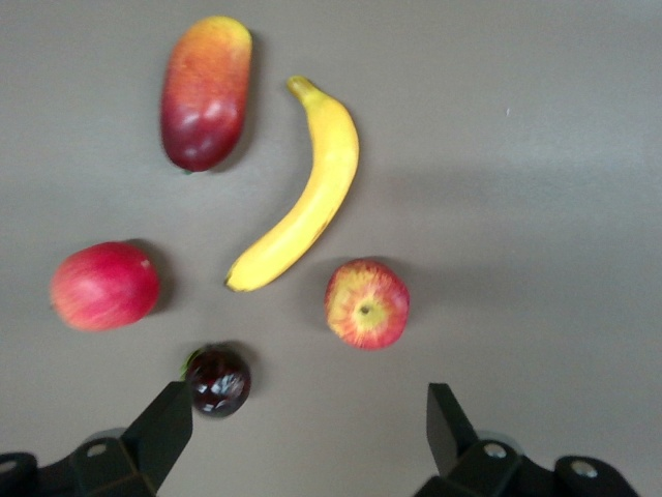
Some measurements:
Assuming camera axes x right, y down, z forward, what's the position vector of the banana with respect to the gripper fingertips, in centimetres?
-2.9, -7.1, 16.6
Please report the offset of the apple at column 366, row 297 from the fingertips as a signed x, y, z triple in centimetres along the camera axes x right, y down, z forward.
3.6, -2.7, 14.8
